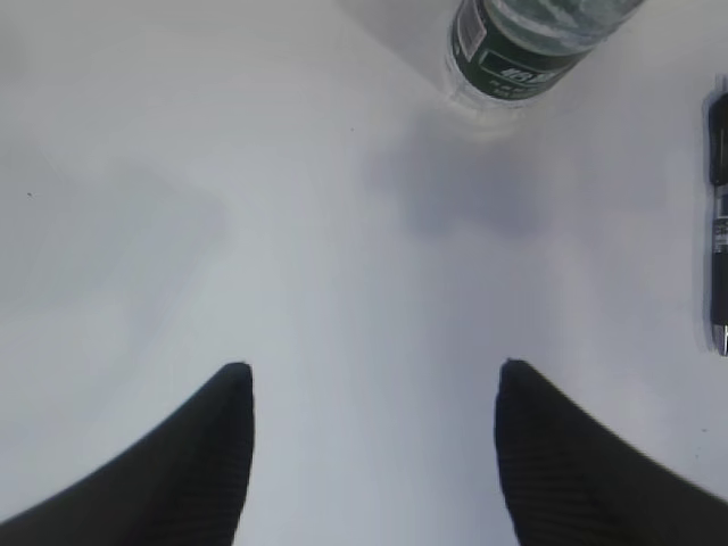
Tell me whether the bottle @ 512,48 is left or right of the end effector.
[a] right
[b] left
a
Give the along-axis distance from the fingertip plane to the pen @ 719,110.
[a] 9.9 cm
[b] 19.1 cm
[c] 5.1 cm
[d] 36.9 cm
b
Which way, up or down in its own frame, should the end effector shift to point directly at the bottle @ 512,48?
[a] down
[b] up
b
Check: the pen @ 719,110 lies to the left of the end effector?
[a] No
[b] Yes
a
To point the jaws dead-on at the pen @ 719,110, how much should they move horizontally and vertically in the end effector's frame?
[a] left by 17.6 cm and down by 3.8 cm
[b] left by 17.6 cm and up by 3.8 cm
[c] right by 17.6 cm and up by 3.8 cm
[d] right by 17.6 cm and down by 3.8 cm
c
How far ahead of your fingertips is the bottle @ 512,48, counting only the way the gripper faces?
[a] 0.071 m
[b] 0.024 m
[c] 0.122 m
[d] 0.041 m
c
